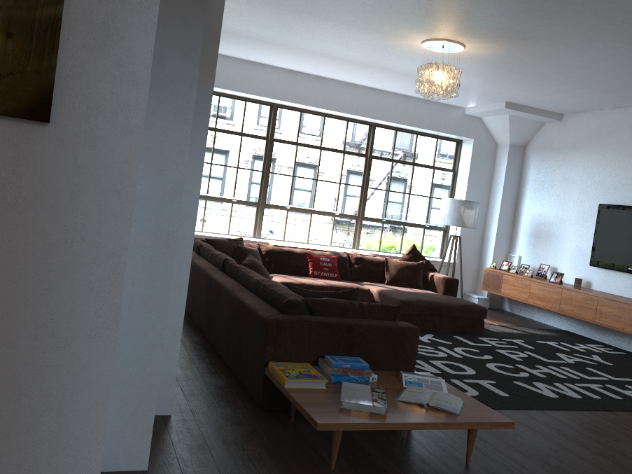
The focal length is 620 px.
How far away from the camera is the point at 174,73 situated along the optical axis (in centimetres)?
259

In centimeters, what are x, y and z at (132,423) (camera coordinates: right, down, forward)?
(-78, 80, 268)

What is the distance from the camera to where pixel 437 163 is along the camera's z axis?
9813 mm

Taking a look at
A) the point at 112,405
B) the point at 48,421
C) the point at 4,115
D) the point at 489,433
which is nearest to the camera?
the point at 4,115

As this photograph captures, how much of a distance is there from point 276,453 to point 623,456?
7.03ft

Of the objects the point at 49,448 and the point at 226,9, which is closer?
the point at 49,448

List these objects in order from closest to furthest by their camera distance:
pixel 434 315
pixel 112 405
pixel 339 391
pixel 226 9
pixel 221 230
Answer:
pixel 112 405 → pixel 339 391 → pixel 226 9 → pixel 434 315 → pixel 221 230

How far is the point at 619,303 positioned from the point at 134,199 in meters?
6.96

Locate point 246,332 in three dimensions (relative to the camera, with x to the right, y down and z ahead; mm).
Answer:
(-440, 598, 3918)

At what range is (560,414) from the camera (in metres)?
4.41

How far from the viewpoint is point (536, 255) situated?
9.08m

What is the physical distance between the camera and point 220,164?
8.55 meters

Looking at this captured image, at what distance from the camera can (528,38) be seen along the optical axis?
5.58 m

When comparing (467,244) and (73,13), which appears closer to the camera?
(73,13)

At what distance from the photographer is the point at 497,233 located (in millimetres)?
9534

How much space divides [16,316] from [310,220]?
25.8 feet

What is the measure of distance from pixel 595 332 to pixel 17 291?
7926 mm

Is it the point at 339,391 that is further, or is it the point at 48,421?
the point at 339,391

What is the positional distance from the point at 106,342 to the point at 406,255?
7.01 meters

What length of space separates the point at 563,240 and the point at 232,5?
5525mm

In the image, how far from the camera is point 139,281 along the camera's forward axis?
2.63 m

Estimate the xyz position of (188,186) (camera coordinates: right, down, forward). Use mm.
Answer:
(-676, -268, 3302)

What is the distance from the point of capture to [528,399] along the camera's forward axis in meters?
4.66
